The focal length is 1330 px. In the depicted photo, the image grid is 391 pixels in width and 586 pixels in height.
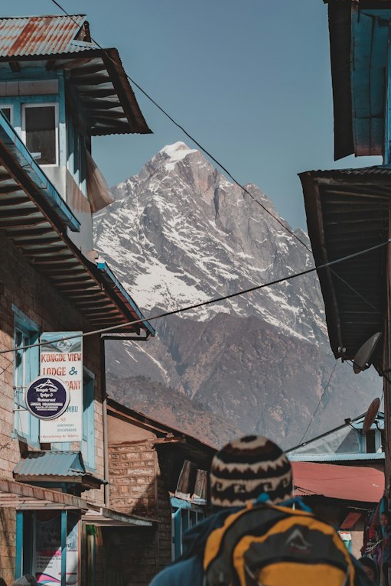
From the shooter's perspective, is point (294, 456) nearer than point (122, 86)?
No

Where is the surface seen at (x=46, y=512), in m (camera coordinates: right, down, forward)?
(-2.32, 3.41, 21.16)

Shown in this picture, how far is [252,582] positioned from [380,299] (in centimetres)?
2207

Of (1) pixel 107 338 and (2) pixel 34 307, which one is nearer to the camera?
(2) pixel 34 307

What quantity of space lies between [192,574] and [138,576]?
1105 inches

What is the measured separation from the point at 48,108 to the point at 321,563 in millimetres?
19711

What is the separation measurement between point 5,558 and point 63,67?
8064mm

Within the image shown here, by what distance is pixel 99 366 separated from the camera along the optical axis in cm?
2689

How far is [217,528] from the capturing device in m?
3.05

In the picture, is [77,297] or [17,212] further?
[77,297]

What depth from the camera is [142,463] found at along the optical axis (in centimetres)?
3140

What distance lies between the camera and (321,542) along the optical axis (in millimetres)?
2929

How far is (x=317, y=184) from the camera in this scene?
717 inches

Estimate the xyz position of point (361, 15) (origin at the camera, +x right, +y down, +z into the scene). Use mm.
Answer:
(2332, -3895, 18479)

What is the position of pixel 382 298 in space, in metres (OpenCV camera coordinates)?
(3.45, 0.11, 24.63)

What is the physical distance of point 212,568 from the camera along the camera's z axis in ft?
9.61

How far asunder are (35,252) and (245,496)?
1695 centimetres

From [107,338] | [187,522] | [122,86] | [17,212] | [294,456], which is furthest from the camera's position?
[294,456]

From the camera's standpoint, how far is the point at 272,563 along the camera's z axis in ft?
9.36

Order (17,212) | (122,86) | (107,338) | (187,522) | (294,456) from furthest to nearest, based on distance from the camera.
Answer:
(294,456) > (187,522) > (107,338) > (122,86) > (17,212)

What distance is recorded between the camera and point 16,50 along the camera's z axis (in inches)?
856

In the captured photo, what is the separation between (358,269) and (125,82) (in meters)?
5.06

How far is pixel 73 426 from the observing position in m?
19.0
